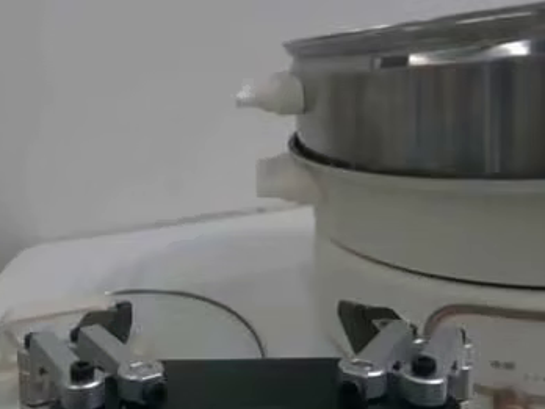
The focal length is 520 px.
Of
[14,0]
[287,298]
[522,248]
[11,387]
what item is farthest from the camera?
[14,0]

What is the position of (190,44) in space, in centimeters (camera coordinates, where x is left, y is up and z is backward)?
(10.6, 20.4, -65.0)

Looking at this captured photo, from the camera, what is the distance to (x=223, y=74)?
0.666m

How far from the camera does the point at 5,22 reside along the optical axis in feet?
2.025

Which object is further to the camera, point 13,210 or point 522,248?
point 13,210

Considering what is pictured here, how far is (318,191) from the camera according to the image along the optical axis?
1.110ft

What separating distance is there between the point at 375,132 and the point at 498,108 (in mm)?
61

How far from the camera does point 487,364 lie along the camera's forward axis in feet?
0.923

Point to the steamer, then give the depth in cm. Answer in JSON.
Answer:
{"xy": [520, 101], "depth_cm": 23.9}

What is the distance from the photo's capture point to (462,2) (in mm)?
658

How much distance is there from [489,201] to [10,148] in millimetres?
621

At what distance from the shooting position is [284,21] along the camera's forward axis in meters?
0.652

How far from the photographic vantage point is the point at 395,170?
0.910ft

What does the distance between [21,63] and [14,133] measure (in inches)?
3.75

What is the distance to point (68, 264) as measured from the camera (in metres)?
0.616

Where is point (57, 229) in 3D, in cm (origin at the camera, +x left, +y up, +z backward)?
(30.9, -3.6, -70.9)

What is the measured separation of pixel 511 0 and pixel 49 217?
663 millimetres

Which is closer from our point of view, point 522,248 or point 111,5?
point 522,248
